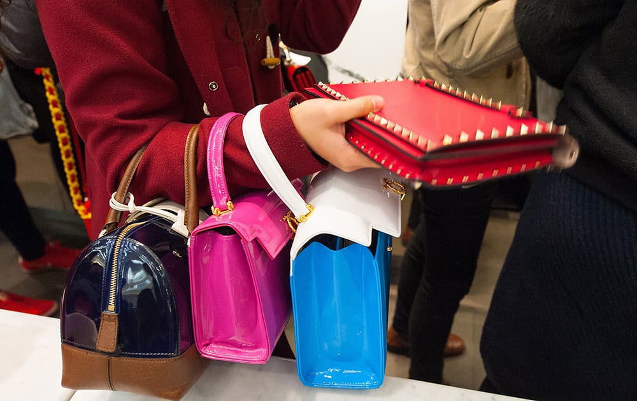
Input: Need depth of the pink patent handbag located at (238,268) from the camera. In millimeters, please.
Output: It's 571 mm away.
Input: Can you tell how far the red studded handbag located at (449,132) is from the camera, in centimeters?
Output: Around 48.1 cm.
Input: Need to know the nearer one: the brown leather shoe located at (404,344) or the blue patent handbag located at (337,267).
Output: Going with the blue patent handbag.
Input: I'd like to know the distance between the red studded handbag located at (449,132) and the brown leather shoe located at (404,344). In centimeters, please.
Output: Close to 96.9 cm.
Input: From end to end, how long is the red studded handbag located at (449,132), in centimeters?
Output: Roughly 25.9 cm.
